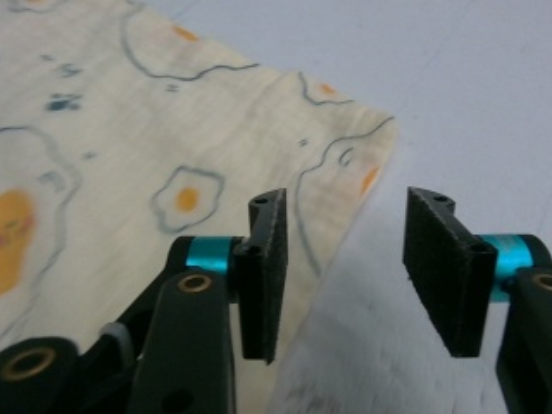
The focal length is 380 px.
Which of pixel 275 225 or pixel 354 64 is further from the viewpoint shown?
pixel 354 64

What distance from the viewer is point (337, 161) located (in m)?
0.156

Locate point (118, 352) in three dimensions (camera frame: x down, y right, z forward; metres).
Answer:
(0.025, -0.027, 0.066)

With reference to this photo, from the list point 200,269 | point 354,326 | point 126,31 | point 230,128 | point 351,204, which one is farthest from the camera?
point 126,31

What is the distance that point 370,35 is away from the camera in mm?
195

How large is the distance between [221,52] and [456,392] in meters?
0.180

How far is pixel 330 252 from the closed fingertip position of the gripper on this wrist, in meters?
0.026

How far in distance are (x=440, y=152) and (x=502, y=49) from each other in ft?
0.267

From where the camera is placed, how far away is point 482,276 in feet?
0.220

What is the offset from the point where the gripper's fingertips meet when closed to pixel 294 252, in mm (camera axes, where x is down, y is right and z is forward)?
(10, -12, 25)

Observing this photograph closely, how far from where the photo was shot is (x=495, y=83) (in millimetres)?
172

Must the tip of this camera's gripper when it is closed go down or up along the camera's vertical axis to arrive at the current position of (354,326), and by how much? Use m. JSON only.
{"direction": "down", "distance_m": 0.033}

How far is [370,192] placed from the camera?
14.7cm

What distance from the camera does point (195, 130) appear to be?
0.555 feet

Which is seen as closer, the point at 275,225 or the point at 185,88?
the point at 275,225

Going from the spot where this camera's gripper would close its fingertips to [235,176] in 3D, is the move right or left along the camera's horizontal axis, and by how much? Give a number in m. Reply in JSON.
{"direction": "left", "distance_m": 0.035}

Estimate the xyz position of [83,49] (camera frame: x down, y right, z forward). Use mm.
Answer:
(-82, -99, 202)

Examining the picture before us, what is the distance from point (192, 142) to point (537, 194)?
0.473 ft

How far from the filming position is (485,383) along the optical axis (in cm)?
11.0

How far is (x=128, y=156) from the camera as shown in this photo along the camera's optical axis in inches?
6.47

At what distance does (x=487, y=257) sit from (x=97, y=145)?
158 millimetres

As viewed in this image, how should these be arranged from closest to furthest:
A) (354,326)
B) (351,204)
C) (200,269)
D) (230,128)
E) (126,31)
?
1. (200,269)
2. (354,326)
3. (351,204)
4. (230,128)
5. (126,31)

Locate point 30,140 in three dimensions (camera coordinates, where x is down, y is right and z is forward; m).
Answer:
(-0.029, -0.107, 0.172)

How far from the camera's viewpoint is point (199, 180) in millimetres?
155

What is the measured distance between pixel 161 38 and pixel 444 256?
187 millimetres

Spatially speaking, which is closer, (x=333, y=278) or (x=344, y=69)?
(x=333, y=278)

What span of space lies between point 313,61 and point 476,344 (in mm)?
155
